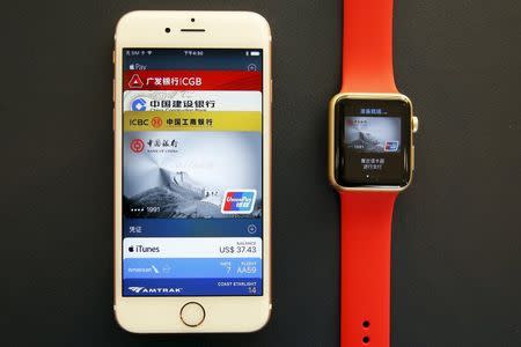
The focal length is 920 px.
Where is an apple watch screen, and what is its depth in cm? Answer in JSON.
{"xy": [372, 142], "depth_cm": 39.8}
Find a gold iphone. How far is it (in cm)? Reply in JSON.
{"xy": [192, 171], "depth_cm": 39.7}
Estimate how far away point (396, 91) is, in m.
0.408
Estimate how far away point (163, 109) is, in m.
0.398
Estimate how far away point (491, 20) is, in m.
0.414
